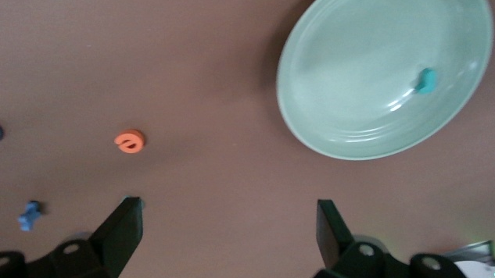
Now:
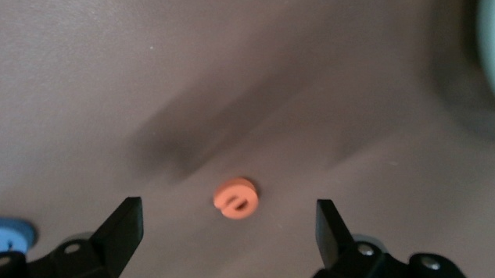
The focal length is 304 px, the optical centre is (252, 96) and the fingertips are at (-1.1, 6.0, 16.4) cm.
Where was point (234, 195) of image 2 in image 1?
[128, 139]
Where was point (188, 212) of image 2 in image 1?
[98, 142]
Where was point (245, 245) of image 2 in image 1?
[132, 170]
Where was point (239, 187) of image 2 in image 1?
[132, 135]
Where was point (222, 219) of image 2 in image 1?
[118, 151]
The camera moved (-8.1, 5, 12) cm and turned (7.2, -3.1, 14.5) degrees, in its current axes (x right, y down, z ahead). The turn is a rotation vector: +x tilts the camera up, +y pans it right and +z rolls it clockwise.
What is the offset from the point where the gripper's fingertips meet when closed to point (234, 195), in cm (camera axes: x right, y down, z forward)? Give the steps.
Same point in image 1: (128, 139)
Lens distortion: small
With the camera's turn undone = (128, 139) rotated by (-7.2, 3.1, -14.5) degrees = (163, 206)
Parallax in x = 163 - 234 = -71 px
Pixels from centre = 163 - 252 = -89 px
Depth = (focal length * move right - pixels from centre * move ahead) / parallax = (304 * (-8.1) - (-89) * 12) / (-71) = (-2462.4 - (-1068)) / (-71) = -1394.4 / (-71) = 19.6 cm
Right of the camera = (x - centre x) * depth / focal length = (234 - 252) * 19.6 / 304 = -1.2 cm
Down from the camera = (y - centre y) * depth / focal length = (195 - 96) * 19.6 / 304 = 6.4 cm
Offset = (right, down, depth) - fingertips = (-1.2, 6.4, 19.6) - (-1.1, 6.0, 16.4) = (-0.1, 0.4, 3.2) cm
Between the fingers? no
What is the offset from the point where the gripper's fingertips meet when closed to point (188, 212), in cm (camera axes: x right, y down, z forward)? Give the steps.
Same point in image 1: (98, 142)
Lens distortion: small
With the camera's turn undone = (98, 142) rotated by (-7.2, 3.1, -14.5) degrees = (134, 216)
Parallax in x = 134 - 188 = -54 px
Pixels from centre = 134 - 252 = -118 px
Depth = (focal length * move right - pixels from centre * move ahead) / parallax = (304 * (-8.1) - (-118) * 12) / (-54) = (-2462.4 - (-1416)) / (-54) = -1046.4 / (-54) = 19.4 cm
Right of the camera = (x - centre x) * depth / focal length = (188 - 252) * 19.4 / 304 = -4.1 cm
Down from the camera = (y - centre y) * depth / focal length = (212 - 96) * 19.4 / 304 = 7.4 cm
Offset = (right, down, depth) - fingertips = (-4.1, 7.4, 19.4) - (-1.1, 6.0, 16.4) = (-3.0, 1.4, 3.0) cm
Between the fingers? no
